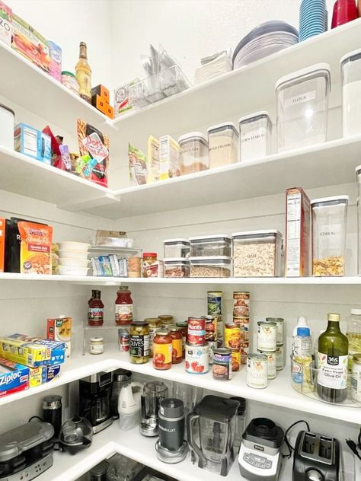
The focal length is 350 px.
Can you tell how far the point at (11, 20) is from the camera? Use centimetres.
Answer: 122.9 centimetres, roughly.
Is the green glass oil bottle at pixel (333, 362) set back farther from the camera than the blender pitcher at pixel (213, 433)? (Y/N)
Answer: N
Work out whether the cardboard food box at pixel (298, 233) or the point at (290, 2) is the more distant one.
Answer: It's the point at (290, 2).
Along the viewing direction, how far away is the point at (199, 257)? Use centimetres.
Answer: 131.0 centimetres or so.
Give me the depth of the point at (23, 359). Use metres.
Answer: About 1.184 metres.
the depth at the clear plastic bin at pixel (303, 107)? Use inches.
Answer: Roughly 43.9 inches from the viewpoint.
